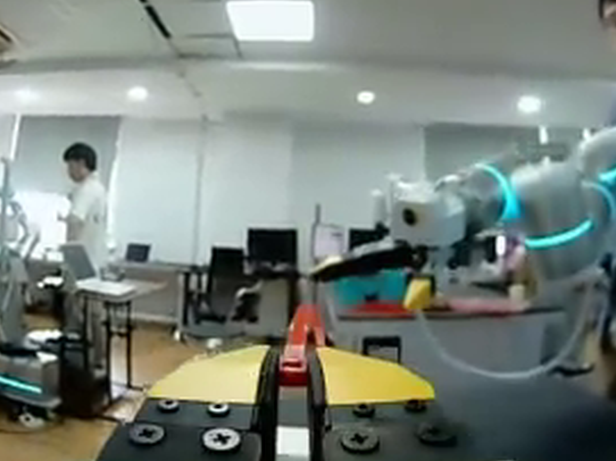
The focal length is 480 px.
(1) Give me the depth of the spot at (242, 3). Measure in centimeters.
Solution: ~293.1 centimeters
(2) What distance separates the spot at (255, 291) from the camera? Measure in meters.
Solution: ~2.431 meters
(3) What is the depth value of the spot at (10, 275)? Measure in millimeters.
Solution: ~2485 millimeters
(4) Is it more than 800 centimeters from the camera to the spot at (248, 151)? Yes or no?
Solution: no
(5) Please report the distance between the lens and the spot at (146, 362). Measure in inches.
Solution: ~147.7 inches
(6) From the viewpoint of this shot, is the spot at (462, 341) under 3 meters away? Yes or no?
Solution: yes
